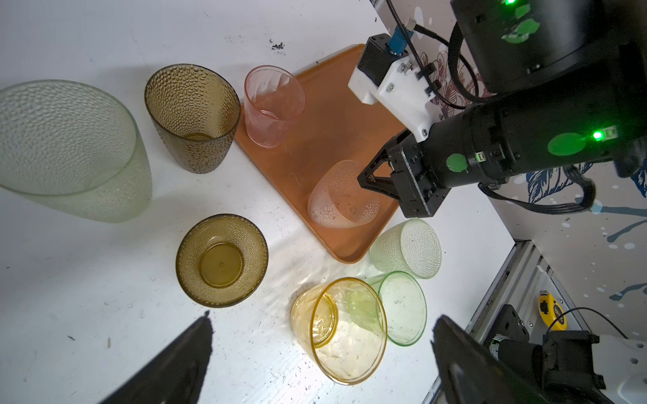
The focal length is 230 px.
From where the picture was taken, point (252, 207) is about 30 cm away.
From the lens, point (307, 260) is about 31 cm away.
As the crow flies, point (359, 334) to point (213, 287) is 17 cm.
